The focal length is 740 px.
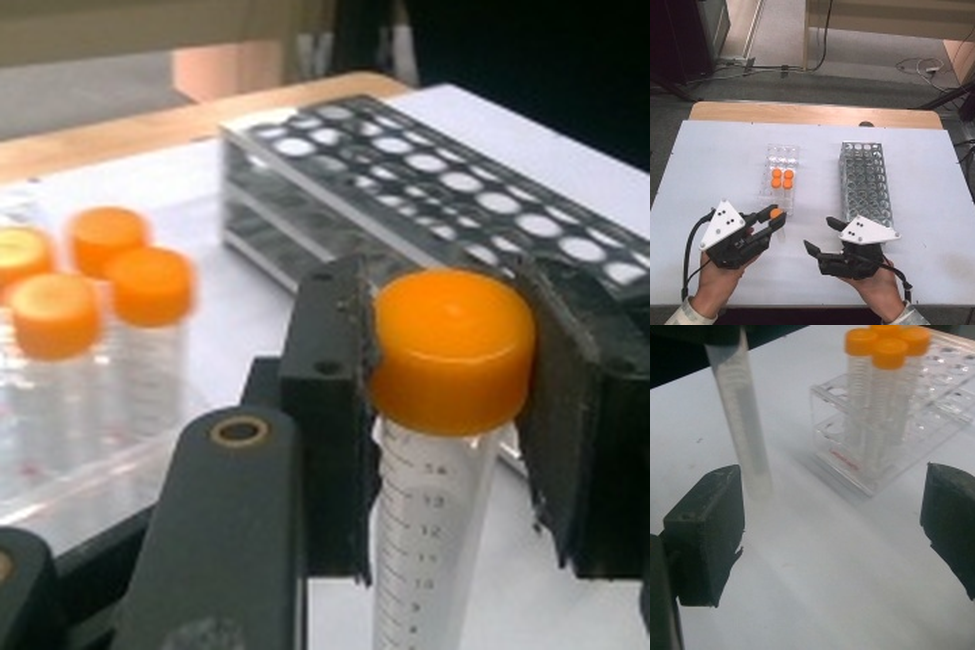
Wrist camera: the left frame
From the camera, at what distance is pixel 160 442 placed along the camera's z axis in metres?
0.205

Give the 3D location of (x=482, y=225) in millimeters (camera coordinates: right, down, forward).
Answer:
(69, -44, 316)

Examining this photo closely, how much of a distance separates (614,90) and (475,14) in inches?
13.40

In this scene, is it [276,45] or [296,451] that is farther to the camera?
[276,45]

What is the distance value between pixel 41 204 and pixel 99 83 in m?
2.082

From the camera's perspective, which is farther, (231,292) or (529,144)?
(529,144)

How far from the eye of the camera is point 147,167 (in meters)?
0.484

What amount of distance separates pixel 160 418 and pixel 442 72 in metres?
1.462

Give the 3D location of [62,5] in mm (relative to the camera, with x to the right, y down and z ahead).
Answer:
(-533, -654, 1502)

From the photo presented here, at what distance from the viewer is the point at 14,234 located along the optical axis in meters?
0.185

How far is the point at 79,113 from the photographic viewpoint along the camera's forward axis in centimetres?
211.9

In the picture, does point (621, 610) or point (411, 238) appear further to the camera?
point (411, 238)

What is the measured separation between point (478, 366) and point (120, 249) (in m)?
0.123

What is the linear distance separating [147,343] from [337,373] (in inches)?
4.63

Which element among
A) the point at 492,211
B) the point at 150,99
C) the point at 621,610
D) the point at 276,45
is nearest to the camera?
the point at 621,610

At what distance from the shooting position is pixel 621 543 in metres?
0.078

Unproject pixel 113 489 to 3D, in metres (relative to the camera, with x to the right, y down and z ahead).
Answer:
(-0.056, 0.043, 0.199)

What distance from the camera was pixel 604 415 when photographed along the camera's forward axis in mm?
74

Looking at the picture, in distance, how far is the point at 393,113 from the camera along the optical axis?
40.8 cm

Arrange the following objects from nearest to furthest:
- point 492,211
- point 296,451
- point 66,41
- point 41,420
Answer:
point 296,451 < point 41,420 < point 492,211 < point 66,41

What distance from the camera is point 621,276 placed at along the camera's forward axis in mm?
293

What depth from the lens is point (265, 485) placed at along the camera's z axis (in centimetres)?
6.3

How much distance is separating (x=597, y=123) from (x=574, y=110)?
0.057 m
